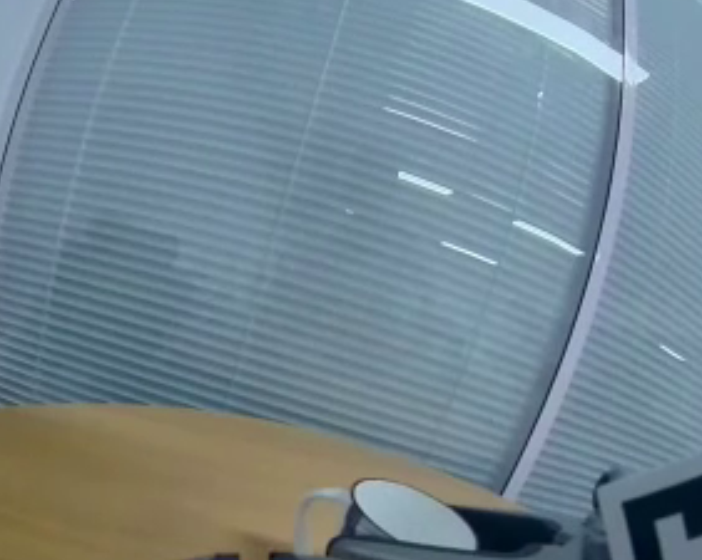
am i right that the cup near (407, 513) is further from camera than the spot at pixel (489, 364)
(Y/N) N.
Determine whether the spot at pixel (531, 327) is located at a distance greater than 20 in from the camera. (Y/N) Y.
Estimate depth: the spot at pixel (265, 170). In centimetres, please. 60.1 cm.
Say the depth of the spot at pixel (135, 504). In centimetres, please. 21.5 cm.
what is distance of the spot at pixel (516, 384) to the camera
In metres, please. 0.651 m.
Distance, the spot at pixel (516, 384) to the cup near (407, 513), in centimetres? 55.3 cm.
